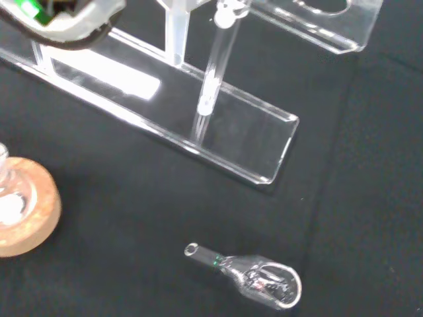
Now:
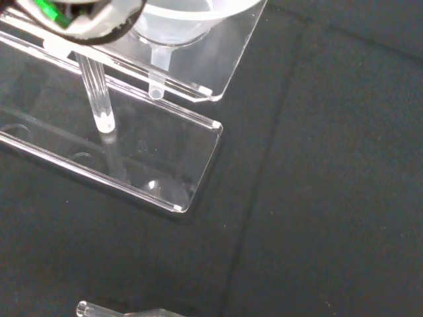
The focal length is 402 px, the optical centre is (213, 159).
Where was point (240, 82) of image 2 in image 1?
[310, 88]
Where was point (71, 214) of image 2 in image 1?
[176, 177]
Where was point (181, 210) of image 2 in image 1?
[267, 181]
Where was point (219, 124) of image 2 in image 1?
[296, 117]
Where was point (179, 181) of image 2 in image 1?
[263, 160]
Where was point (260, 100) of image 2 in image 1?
[327, 103]
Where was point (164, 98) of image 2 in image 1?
[249, 94]
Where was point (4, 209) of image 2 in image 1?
[121, 166]
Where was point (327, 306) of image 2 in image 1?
[393, 273]
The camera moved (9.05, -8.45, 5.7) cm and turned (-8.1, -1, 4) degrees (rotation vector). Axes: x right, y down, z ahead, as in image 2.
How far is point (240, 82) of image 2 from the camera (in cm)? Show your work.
Match in image 1: (310, 88)
Lens distortion: small
With the camera's turn undone = (310, 88) rotated by (8.1, 1, -4) degrees = (314, 20)
Shift in x = 314 − 240 = 74 px
Pixels from centre = 314 − 213 = 101 px
Depth = (focal length × move right − pixels from centre × move ahead) / shift = (402 × 9.05 − 101 × 5.7) / 74 = (3638.1 − 575.7) / 74 = 3062.4 / 74 = 41.4 cm
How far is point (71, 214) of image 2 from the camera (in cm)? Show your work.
Match in image 1: (176, 177)
Lens distortion: small
With the camera's turn undone = (176, 177) rotated by (8.1, 1, -4) degrees = (182, 122)
Shift in x = 182 − 71 = 111 px
Pixels from centre = 182 − 213 = -31 px
Depth = (focal length × move right − pixels from centre × move ahead) / shift = (402 × 9.05 − (-31) × 5.7) / 111 = (3638.1 − (-176.7)) / 111 = 3814.8 / 111 = 34.4 cm
